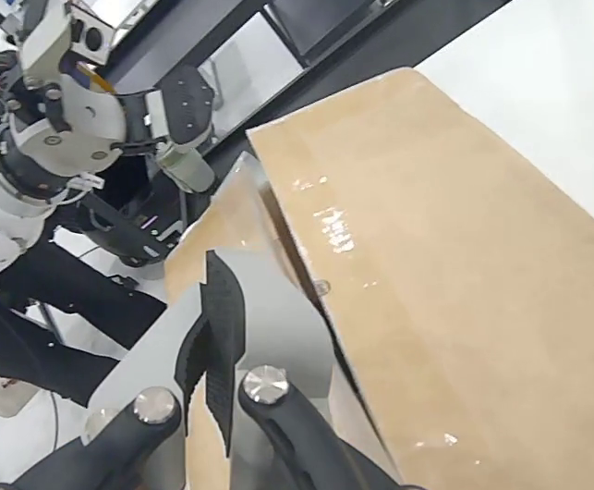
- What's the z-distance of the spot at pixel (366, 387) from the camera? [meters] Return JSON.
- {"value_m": 0.197}
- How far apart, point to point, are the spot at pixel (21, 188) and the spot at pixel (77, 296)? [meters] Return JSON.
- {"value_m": 0.622}
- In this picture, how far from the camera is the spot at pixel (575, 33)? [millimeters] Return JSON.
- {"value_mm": 457}
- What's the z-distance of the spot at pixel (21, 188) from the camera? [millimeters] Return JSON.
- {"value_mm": 322}
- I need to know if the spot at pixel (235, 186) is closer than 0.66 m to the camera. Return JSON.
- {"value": true}
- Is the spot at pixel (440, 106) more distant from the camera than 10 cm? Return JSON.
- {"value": true}
